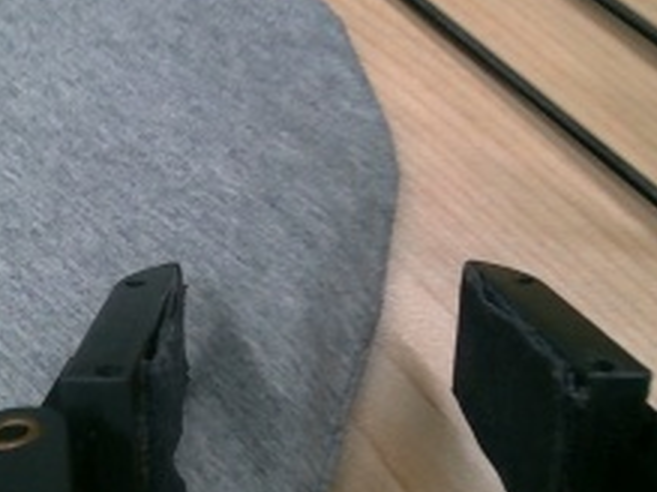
Estimate depth: the point at (430, 397).
Approximately 11.7 centimeters

Looking at this photo, what's the depth of the point at (319, 103)?
Approximately 14.3 centimeters

Depth reading at the point at (583, 292)?
Approximately 12.8 centimeters

Give me the depth of the point at (328, 130).
Approximately 14.0 centimeters

Between the point at (400, 22) and the point at (181, 388), what's closest to the camera?
The point at (181, 388)

Please report the distance between the lens and the point at (418, 376).
Approximately 11.9 centimeters

